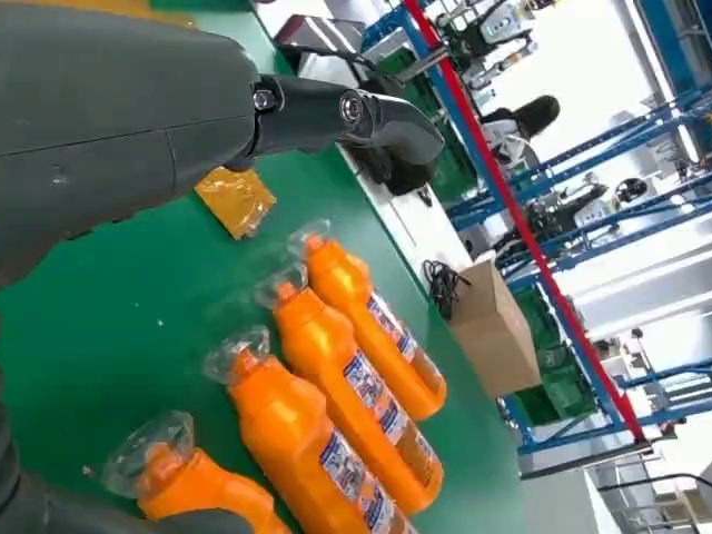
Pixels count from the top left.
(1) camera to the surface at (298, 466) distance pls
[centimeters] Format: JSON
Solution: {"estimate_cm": 34.5}
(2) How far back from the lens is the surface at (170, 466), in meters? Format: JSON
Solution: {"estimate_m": 0.261}
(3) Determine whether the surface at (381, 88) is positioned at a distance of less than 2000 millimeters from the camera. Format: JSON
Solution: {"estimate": true}
